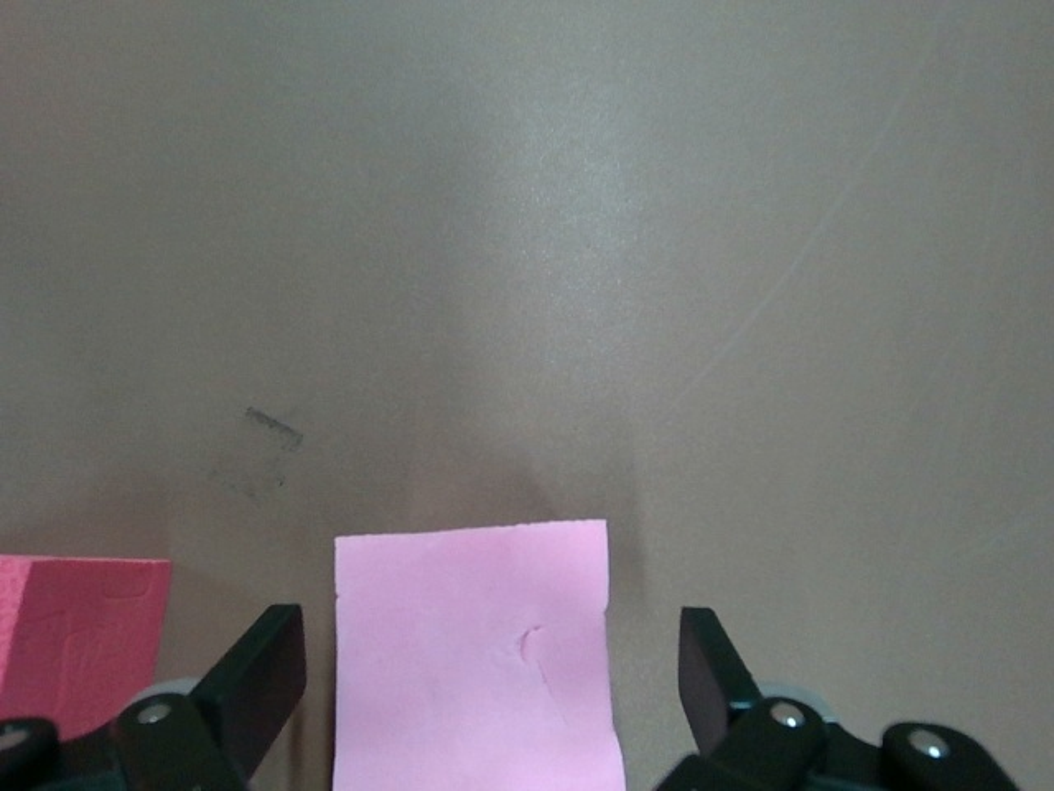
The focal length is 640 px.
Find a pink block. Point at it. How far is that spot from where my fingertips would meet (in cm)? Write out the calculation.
Where the fingertips would meet: at (492, 644), depth: about 16.4 cm
Pink block: at (473, 688), depth: about 15.2 cm
Ahead = object depth - fingertip depth = 15.2 - 16.4 = -1.2 cm
Right of the fingertips: about -0.4 cm
Down from the fingertips: about 0.6 cm
Straight-line distance = sqrt(ahead^2 + right^2 + down^2) = sqrt((-1.2)^2 + (-0.4)^2 + 0.6^2) = 1.4 cm
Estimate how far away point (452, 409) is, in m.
0.21
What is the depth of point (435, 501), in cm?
20.1
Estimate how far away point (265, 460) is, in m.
0.20
